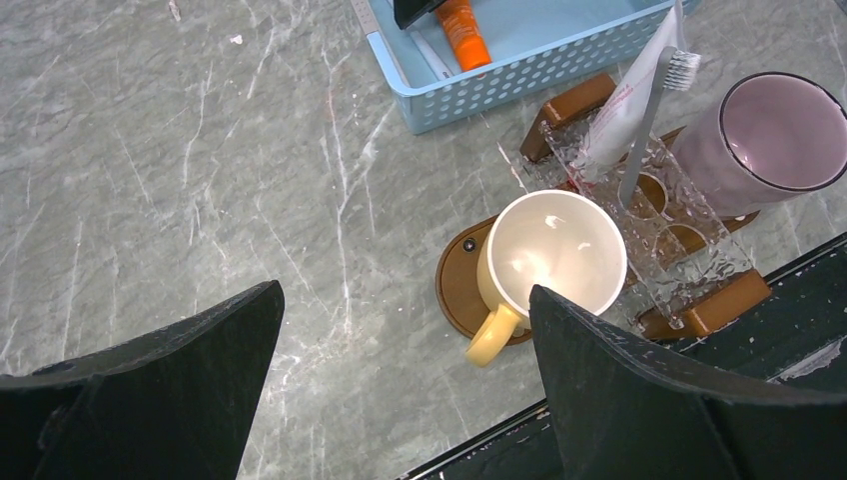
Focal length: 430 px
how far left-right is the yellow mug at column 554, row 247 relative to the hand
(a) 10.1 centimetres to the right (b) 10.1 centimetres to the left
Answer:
a
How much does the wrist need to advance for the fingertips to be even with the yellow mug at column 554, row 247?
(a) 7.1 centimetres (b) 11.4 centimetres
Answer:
b
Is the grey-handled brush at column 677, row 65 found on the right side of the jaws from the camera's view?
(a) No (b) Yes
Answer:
b
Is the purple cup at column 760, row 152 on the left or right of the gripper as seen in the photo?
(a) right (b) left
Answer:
a
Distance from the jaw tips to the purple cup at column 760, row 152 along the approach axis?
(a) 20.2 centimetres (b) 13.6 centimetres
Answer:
a
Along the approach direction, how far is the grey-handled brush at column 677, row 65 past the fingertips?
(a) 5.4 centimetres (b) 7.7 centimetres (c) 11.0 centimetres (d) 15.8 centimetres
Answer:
c
